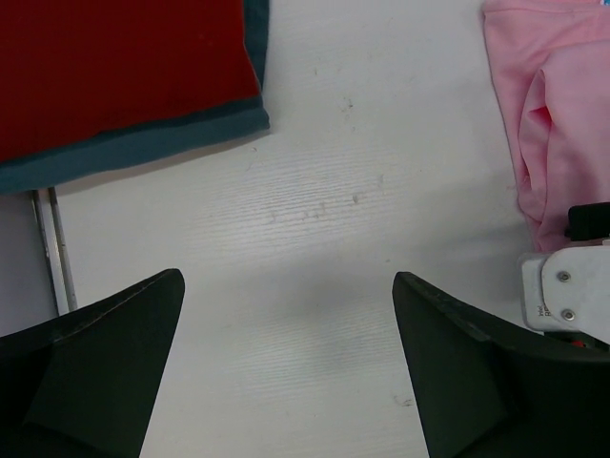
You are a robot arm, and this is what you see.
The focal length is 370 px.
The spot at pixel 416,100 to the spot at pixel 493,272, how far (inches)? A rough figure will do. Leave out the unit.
7
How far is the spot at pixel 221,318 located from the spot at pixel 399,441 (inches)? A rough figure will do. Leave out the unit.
8
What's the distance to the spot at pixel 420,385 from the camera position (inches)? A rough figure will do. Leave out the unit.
5
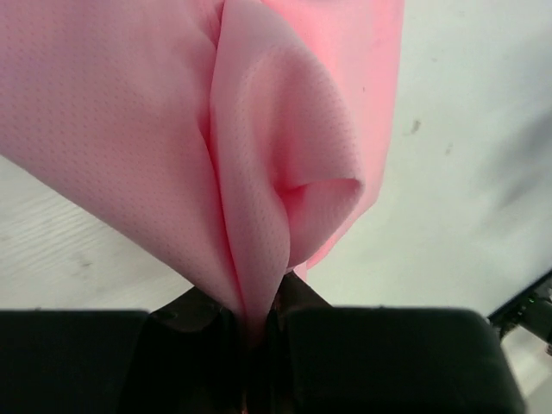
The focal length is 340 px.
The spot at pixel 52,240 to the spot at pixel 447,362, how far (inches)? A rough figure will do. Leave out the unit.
9
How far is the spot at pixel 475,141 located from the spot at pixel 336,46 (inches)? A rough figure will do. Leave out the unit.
8
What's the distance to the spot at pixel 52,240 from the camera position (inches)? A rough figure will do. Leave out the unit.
8
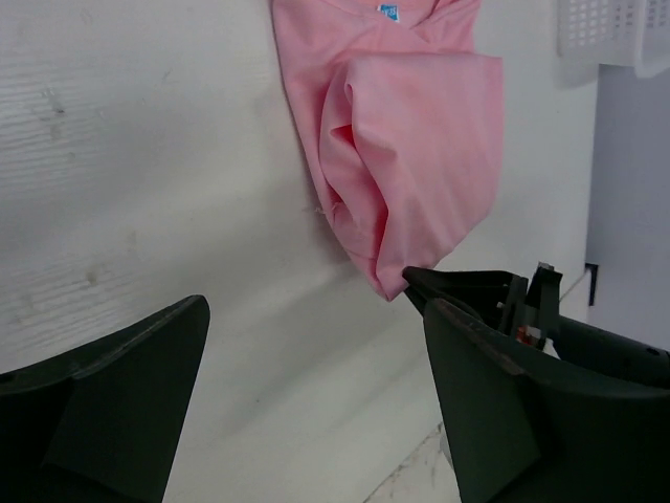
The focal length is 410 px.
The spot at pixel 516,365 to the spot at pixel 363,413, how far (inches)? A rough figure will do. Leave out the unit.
14
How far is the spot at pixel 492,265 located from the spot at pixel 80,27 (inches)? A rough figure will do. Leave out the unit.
19
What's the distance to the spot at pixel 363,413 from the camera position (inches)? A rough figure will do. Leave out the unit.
16
